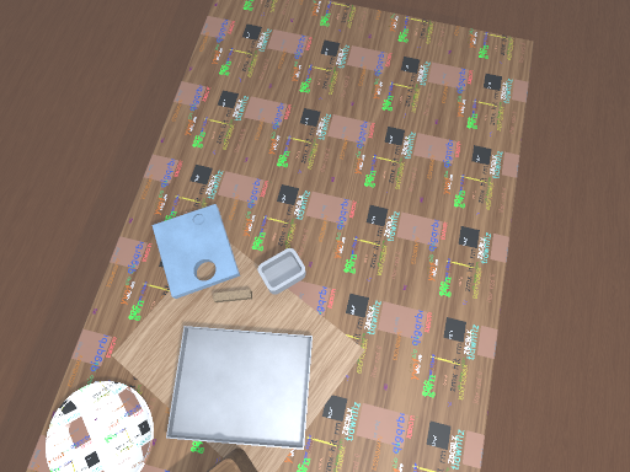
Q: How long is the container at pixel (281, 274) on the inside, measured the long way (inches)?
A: 2.4
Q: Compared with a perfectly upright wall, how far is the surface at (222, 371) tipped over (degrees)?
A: 90
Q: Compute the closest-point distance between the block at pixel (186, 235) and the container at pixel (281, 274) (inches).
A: 1.4
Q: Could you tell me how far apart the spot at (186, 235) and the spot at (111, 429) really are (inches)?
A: 13.2
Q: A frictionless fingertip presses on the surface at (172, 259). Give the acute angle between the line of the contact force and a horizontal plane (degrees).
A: 90
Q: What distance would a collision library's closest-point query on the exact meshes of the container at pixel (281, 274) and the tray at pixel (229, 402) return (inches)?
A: 2.7
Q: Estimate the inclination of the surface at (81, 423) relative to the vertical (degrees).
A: 90
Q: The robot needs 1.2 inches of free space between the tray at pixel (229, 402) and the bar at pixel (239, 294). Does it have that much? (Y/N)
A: Y
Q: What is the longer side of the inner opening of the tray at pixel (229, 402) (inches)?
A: 8.3
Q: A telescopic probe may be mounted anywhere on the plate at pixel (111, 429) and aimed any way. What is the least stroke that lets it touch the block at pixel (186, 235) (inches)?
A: 6.1
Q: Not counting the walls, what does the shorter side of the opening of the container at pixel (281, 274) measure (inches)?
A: 1.6
